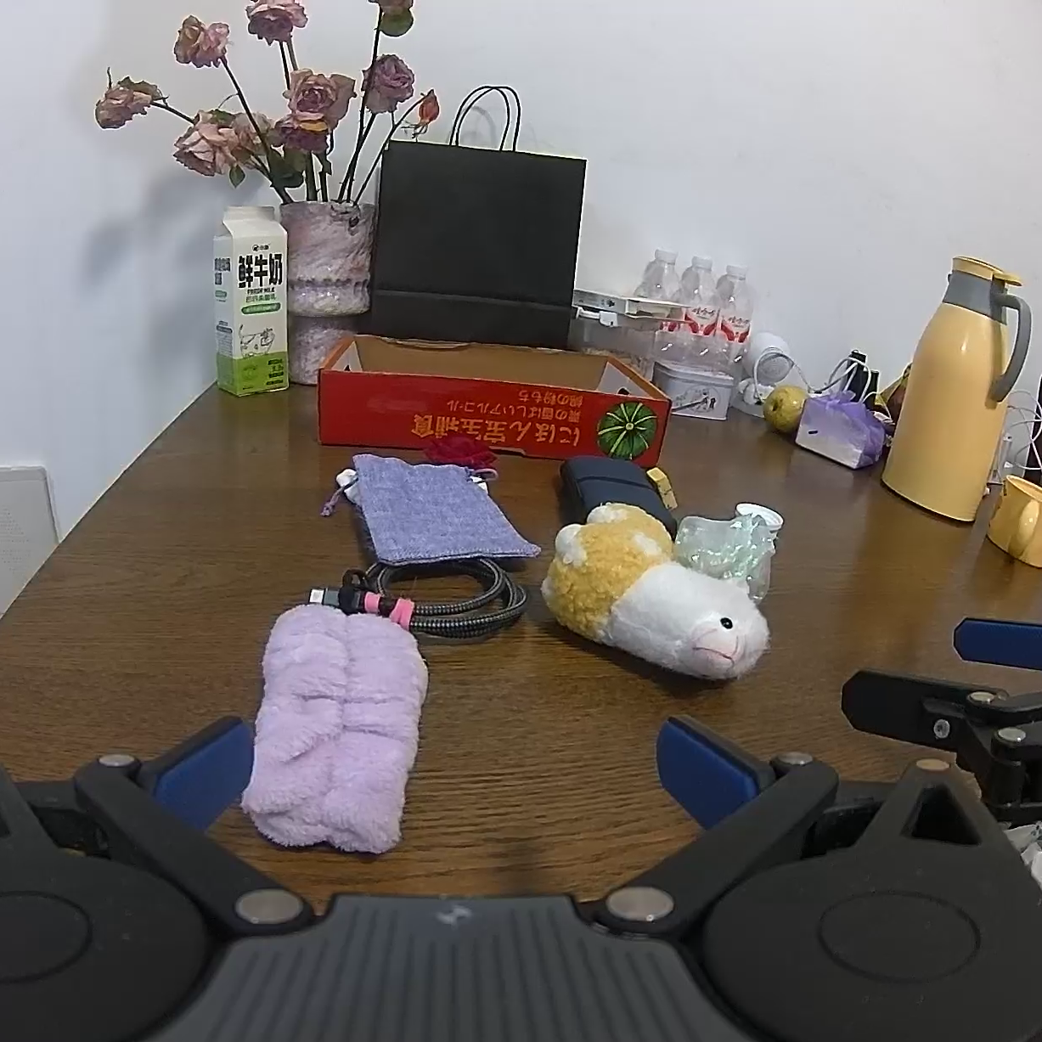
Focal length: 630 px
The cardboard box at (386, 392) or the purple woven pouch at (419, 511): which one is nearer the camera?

the purple woven pouch

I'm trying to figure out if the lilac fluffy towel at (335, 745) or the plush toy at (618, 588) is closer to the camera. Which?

the lilac fluffy towel

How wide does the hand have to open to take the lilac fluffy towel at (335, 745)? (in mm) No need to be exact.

roughly 53 mm

